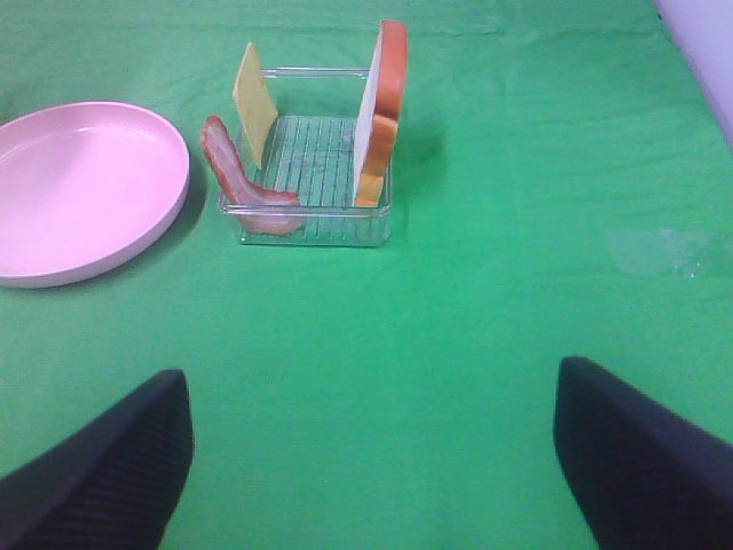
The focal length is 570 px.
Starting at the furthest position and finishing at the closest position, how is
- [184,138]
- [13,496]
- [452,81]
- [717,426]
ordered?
1. [452,81]
2. [184,138]
3. [717,426]
4. [13,496]

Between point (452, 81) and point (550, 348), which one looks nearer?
point (550, 348)

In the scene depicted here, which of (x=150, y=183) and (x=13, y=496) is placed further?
(x=150, y=183)

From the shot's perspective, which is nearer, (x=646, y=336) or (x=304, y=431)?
(x=304, y=431)

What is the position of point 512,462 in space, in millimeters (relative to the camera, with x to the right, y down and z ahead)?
(89, 126, 351)

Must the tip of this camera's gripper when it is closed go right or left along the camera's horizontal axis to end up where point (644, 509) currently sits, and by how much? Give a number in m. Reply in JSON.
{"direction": "right", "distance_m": 0.042}

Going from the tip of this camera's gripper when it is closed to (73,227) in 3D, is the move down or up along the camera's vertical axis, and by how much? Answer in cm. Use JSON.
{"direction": "up", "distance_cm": 5.3}

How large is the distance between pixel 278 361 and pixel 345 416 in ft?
0.203

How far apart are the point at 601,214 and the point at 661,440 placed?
17.00 inches

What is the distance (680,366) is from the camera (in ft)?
1.286

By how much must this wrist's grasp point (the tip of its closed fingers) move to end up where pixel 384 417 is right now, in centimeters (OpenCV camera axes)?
(1.1, 7.4, 25.0)

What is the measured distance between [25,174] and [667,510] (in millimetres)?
560

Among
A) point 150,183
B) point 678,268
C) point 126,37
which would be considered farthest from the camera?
point 126,37

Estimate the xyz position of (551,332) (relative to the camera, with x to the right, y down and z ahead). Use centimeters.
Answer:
(13.2, 5.6, 40.9)

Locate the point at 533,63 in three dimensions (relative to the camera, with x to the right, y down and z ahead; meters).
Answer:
(0.181, -0.208, 0.628)

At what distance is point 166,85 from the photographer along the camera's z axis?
1.989 ft

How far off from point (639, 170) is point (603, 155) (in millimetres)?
34

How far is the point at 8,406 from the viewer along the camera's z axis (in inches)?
14.89

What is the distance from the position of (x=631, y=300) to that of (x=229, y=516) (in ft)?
1.027

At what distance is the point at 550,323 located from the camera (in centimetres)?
41.4

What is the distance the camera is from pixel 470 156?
0.532 m

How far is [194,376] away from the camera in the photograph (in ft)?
1.281

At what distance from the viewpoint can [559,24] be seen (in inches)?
26.75

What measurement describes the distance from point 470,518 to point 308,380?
13.1 centimetres

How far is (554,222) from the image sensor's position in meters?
0.478

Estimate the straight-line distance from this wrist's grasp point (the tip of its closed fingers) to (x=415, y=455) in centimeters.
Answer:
25.3

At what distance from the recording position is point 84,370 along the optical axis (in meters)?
0.394
